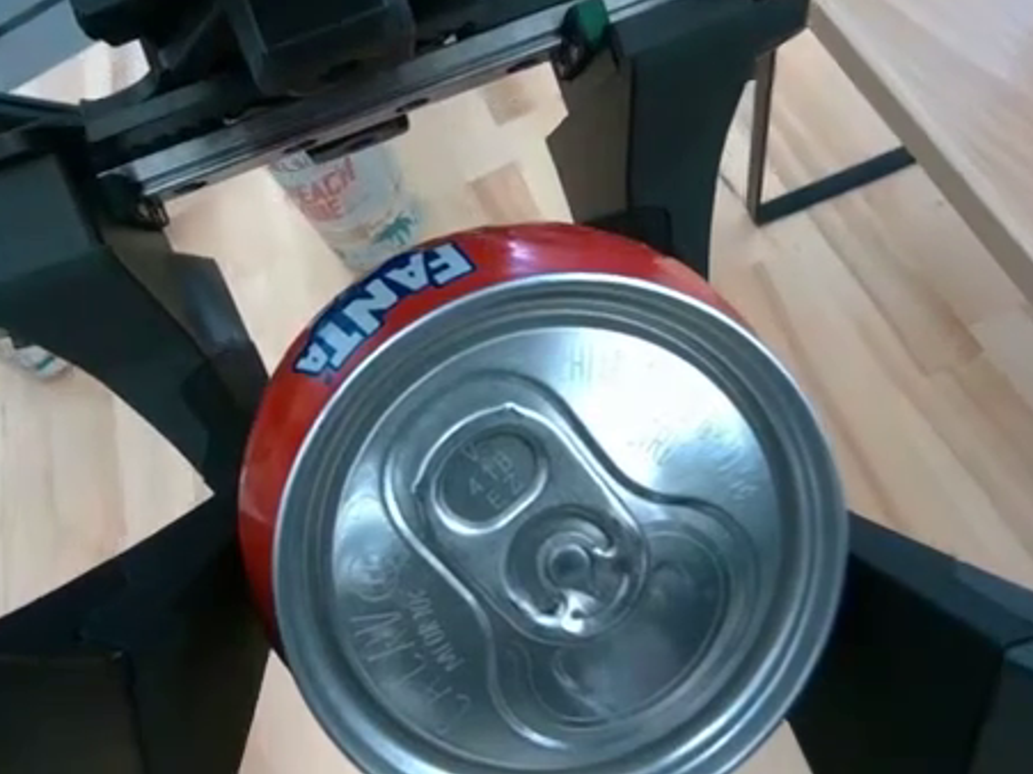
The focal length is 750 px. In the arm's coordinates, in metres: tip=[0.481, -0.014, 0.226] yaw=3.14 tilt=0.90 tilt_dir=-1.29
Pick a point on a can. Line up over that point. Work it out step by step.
Can: pixel (546, 525)
Spot straight below the gripper: (515, 494)
Offset right in the picture: about 0.011 m
Offset up in the picture: about -0.014 m
Picture right, in the arm's axes = (cos(yaw), sin(yaw)) = (cos(3.14), sin(3.14)) = (-1.000, 0.002)
Picture up, in the arm's axes = (-sin(yaw), cos(yaw)) = (-0.002, -1.000)
Move = offset right * picture right + offset up * picture up = 0.011 * (-1.000, 0.002) + (-0.014) * (-0.002, -1.000) = (-0.011, 0.014) m
Target = tip + move = (0.481, -0.014) + (-0.011, 0.014) = (0.470, 0.000) m
Distance to move = sqrt((-0.011)^2 + 0.014^2) = 0.018 m
Lined up before moving (within 0.02 m)? 0.018 < 0.02, so yes
